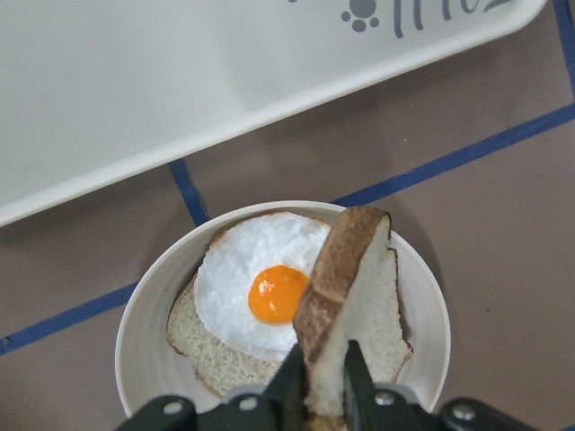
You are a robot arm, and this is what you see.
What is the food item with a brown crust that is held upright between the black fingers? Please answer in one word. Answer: Bread
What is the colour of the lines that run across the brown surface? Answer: Dark blue
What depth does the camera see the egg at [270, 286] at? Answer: 22.5 cm
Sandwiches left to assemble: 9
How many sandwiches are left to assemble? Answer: There are 9 sandwiches left to assemble.
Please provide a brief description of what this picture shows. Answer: A black gripper holds a slice of bread over a pale round dish containing more bread and a fried egg, with a white tray nearby on a brown surface marked with blue lines.
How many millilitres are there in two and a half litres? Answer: 2,500 millilitres
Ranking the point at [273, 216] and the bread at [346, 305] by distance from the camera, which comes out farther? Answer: the point at [273, 216]
